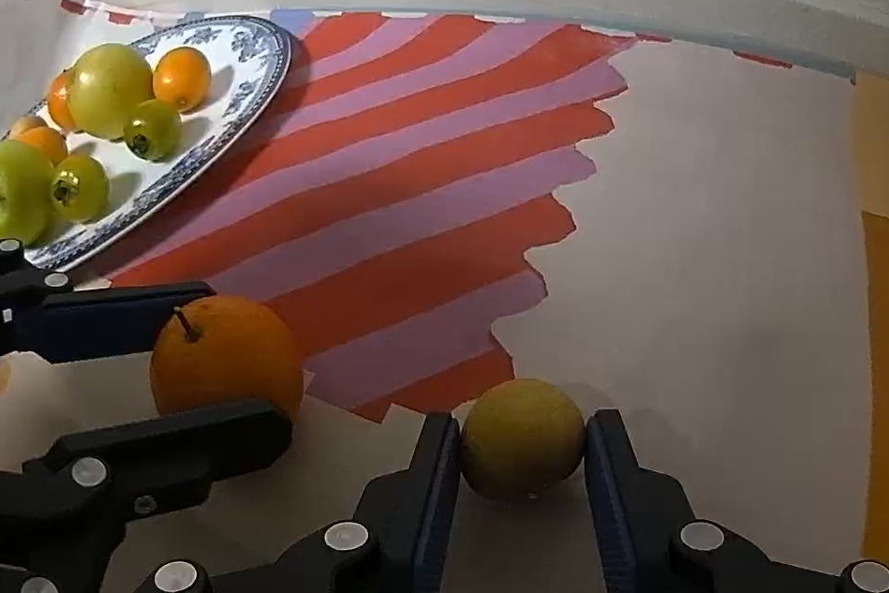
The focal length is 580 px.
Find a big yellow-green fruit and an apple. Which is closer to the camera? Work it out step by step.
Big yellow-green fruit: pixel (521, 432), depth ≈ 11.2 cm
Apple: pixel (110, 81), depth ≈ 21.1 cm
Compare the depths: 11.2 < 21.1
Closer: big yellow-green fruit
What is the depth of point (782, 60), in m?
0.219
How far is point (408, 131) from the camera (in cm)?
21.8
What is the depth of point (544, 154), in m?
0.203
